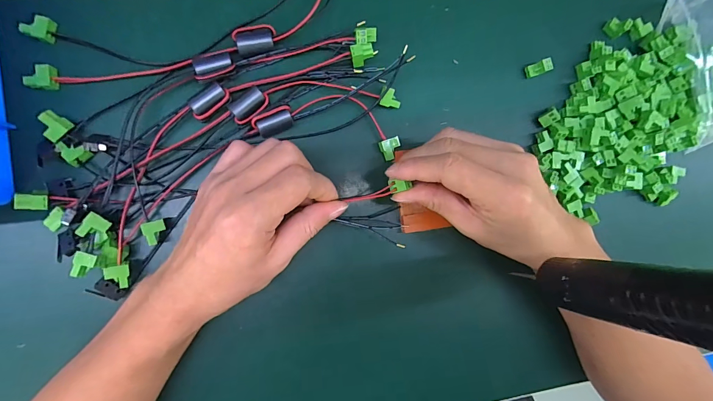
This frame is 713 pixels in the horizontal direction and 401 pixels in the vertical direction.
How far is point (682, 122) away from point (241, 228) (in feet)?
1.325

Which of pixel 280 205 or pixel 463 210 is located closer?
pixel 280 205

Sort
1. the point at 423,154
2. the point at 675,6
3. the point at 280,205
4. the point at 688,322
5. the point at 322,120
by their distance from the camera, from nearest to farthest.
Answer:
1. the point at 688,322
2. the point at 280,205
3. the point at 423,154
4. the point at 322,120
5. the point at 675,6

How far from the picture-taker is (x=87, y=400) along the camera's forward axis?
220mm

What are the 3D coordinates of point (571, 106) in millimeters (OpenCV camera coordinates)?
(202, -88, 326)

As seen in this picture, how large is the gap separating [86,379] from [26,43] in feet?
0.801

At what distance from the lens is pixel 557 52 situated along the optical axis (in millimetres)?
344

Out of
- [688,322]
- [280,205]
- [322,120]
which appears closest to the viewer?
[688,322]

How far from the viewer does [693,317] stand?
14.8cm

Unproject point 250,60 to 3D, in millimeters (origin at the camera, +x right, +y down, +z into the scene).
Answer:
(-87, -114, 284)

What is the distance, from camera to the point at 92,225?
0.251 m

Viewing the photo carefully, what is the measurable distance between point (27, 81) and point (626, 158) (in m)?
0.501

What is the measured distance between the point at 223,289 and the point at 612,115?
36.8 centimetres

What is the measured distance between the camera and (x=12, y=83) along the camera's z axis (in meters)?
0.258

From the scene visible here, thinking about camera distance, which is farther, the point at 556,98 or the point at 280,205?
the point at 556,98

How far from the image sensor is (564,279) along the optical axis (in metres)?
0.217

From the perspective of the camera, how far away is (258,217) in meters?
0.211

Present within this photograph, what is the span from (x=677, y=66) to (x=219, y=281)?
1.464 ft

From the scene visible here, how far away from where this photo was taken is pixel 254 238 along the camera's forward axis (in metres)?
0.214

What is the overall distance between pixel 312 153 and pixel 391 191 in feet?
0.263

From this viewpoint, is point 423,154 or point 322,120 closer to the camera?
point 423,154

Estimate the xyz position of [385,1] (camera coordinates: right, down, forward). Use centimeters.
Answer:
(2.6, -17.6, 30.8)

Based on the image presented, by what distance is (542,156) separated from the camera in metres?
0.325
